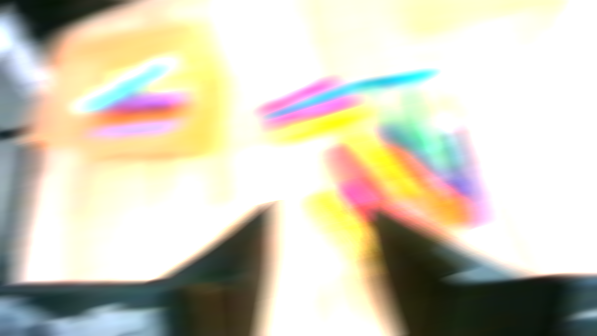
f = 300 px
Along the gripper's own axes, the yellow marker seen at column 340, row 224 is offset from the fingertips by 2.5 centimetres to the right, 7.4 centimetres down and 11.5 centimetres forward.
